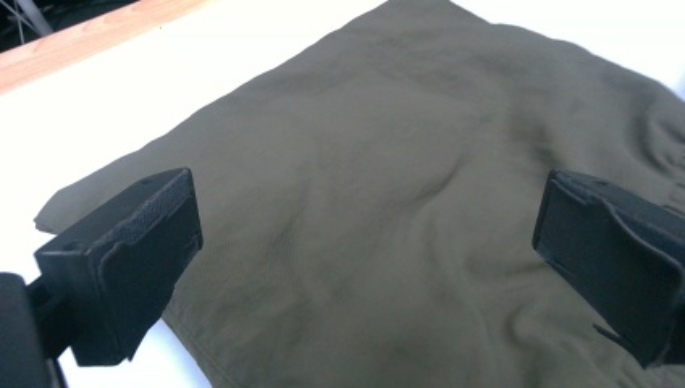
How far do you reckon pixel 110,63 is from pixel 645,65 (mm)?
395 millimetres
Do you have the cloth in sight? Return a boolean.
true
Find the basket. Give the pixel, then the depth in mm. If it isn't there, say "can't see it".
can't see it
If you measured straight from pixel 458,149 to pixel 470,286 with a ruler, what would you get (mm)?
72 millimetres
